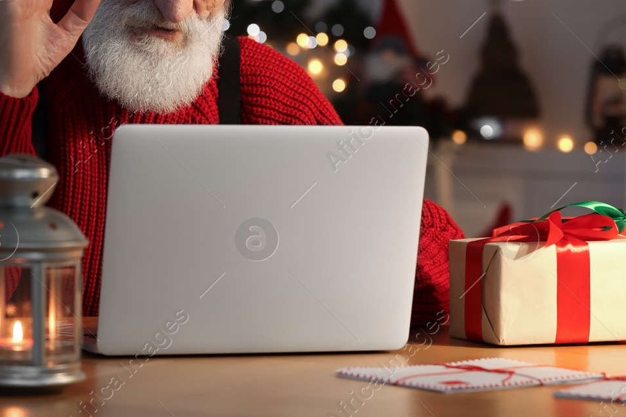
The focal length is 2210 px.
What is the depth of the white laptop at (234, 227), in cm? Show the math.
Edges: (104, 240), (418, 240)
Physical size ≈ 29.1 cm
Size in pixels = 418 - 104 = 314 px
Distance from the camera = focal length × physical size / size in pixels = 2210 × 29.1 / 314 = 204.8 cm
